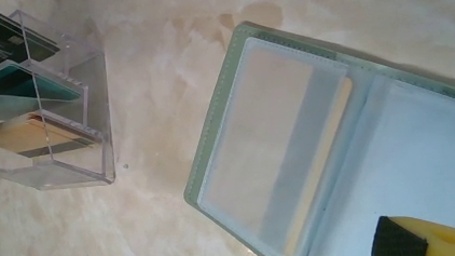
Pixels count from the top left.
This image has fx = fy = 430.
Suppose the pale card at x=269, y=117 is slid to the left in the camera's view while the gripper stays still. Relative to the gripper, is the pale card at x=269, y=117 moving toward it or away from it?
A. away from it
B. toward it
B. toward it

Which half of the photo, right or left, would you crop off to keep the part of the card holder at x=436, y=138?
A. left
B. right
A. left

